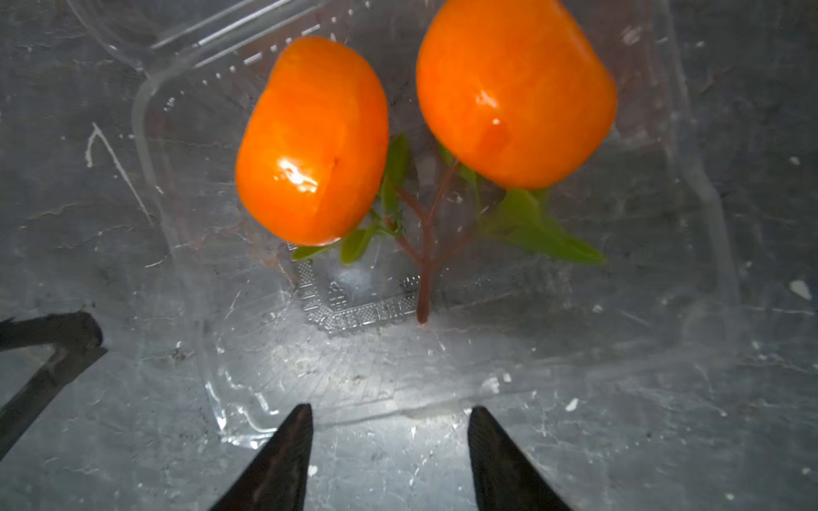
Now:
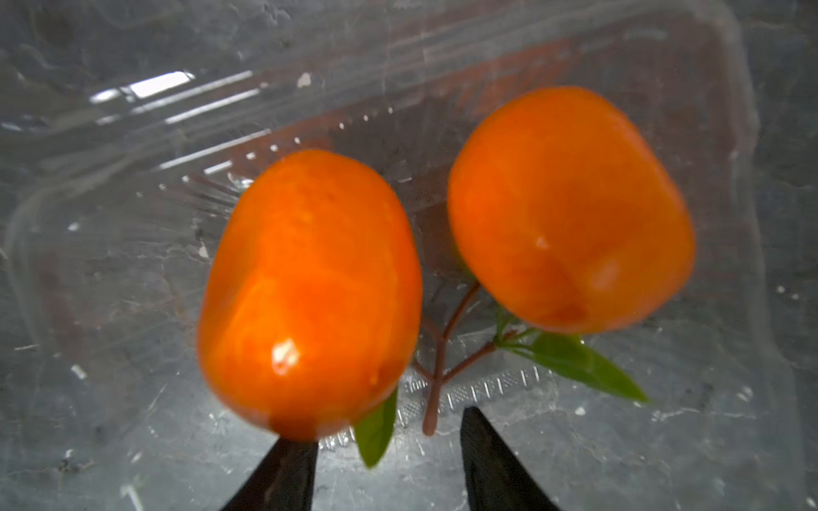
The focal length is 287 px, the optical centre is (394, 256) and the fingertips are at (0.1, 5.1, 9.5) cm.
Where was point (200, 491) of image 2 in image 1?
[265, 375]
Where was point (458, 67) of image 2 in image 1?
out of view
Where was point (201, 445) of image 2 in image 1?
[267, 339]
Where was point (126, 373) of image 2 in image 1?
[214, 283]
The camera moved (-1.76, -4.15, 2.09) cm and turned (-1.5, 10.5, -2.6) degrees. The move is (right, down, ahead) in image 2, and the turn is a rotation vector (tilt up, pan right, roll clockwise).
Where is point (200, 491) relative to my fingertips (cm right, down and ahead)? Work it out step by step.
In image 1: (265, 375)
Lens distortion: small
Without the rotation = (265, 375) rotated by (1.5, -10.5, 2.6) degrees = (191, 371)
Disparity in y = 371 - 491 = -120 px
Pixels from centre = 371 - 256 = 115 px
Depth = (focal length × move down - pixels from centre × move ahead) / disparity = (287 × (-4.15) - 115 × 2.09) / (-120) = (-1191.05 - 240.35) / (-120) = -1431.4 / (-120) = 11.9 cm
Right of the camera ≈ -8.1 cm
Down from the camera ≈ 9.1 cm
Offset = (right, down, depth) - fingertips = (-8.1, 9.1, 11.9) - (0.1, 5.1, 9.5) = (-8.2, 4.0, 2.4) cm
Between the fingers? no
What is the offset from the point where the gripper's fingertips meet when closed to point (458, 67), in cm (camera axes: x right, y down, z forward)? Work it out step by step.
In image 1: out of view, so can't triangulate
Depth ≈ 11.3 cm
Right of the camera ≈ 2.5 cm
Down from the camera ≈ -7.0 cm
Offset = (right, down, depth) - fingertips = (2.5, -7.0, 11.3) - (0.1, 5.1, 9.5) = (2.4, -12.1, 1.8) cm
Between the fingers? no
